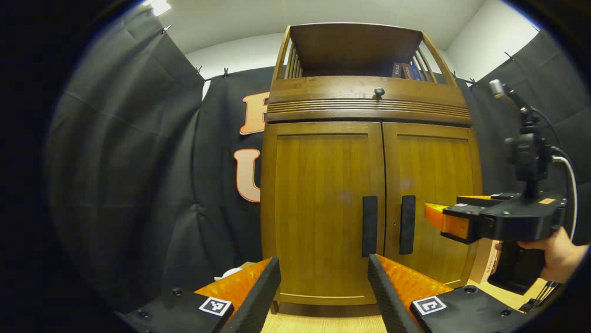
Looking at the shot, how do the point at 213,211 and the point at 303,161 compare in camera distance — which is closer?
the point at 303,161

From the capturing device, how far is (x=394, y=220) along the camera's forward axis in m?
0.35

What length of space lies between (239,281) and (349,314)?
54.8cm

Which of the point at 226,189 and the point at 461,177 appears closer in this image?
the point at 461,177

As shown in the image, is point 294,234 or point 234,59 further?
point 234,59

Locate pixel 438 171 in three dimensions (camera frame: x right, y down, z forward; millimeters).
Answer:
(334, 9, 350)

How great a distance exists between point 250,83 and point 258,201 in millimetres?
864

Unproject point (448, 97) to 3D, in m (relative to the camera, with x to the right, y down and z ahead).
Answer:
(0.424, -0.237, 0.368)

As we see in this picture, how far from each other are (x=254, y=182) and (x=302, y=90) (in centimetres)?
63.8

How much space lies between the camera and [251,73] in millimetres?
1158

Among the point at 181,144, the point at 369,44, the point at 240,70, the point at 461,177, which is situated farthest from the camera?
the point at 240,70

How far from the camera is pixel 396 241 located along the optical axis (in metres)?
0.34

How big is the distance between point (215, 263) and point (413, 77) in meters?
1.46

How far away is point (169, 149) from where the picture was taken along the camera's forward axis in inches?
32.15

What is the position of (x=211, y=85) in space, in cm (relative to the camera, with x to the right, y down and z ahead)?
(-62.6, -66.2, 115.5)

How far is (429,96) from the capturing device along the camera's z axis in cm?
38.4

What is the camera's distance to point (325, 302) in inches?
14.11

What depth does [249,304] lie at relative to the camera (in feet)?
0.24

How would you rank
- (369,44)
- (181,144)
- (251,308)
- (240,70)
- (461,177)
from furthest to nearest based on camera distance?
(240,70) → (181,144) → (369,44) → (461,177) → (251,308)

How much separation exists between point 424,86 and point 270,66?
3.464 ft

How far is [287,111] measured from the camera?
45.9cm

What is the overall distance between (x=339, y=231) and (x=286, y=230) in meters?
0.12

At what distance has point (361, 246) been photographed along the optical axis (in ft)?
1.19
